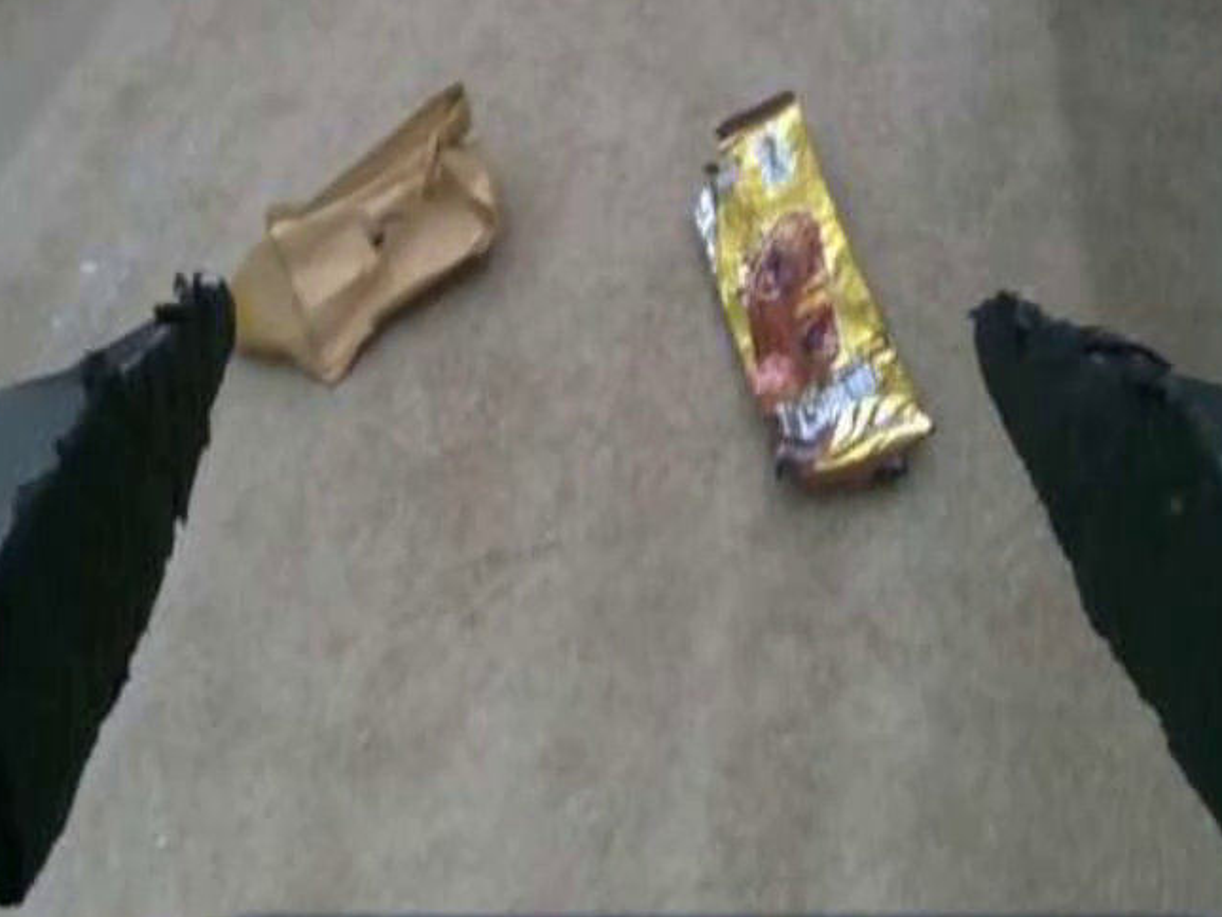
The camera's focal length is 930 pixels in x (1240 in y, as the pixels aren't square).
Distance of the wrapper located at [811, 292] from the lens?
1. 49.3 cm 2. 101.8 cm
1
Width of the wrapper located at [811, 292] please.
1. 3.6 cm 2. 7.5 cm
2
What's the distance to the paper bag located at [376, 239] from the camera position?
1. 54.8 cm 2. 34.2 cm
1
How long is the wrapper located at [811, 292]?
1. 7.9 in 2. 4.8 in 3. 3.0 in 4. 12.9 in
1
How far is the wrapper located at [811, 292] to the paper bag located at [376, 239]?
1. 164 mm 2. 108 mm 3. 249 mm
3
